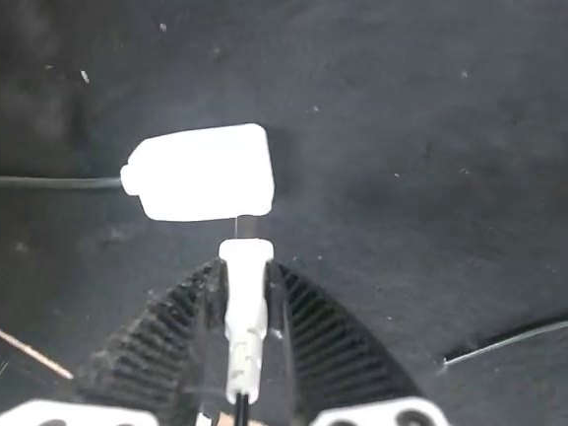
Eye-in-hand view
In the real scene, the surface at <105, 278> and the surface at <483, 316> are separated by 17.8 centimeters, point to point.
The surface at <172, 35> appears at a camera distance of 15.3 centimeters.
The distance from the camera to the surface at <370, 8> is 14.7 centimeters.
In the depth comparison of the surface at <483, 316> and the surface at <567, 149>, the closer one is the surface at <567, 149>.
